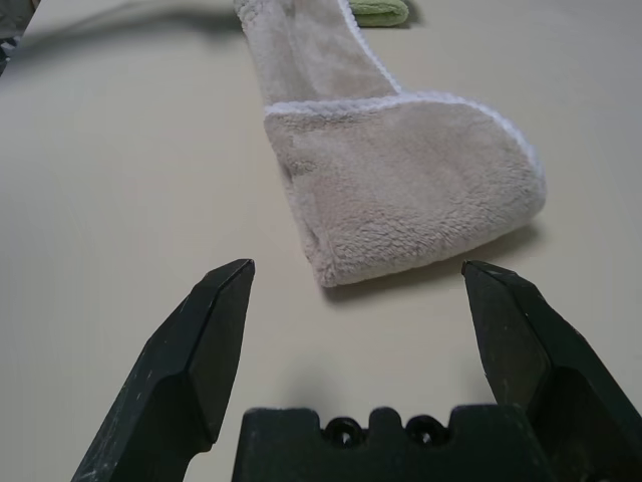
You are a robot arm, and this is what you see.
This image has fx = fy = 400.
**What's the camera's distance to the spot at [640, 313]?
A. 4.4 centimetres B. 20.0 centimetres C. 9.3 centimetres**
B

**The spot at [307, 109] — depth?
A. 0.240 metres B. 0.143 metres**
A

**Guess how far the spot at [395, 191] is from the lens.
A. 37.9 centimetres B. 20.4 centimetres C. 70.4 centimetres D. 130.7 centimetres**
B

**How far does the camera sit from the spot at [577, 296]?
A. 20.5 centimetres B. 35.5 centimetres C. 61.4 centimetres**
A

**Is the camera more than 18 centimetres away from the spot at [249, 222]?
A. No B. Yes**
B

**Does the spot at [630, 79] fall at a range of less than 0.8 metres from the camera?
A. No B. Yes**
B

